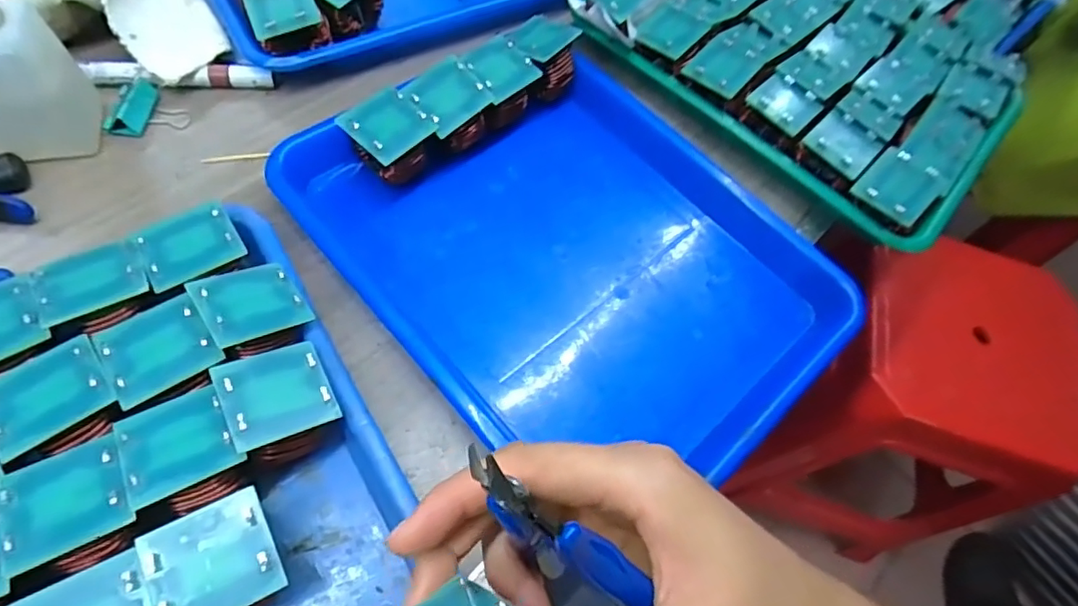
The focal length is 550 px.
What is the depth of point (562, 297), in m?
0.345
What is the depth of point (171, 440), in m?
0.243
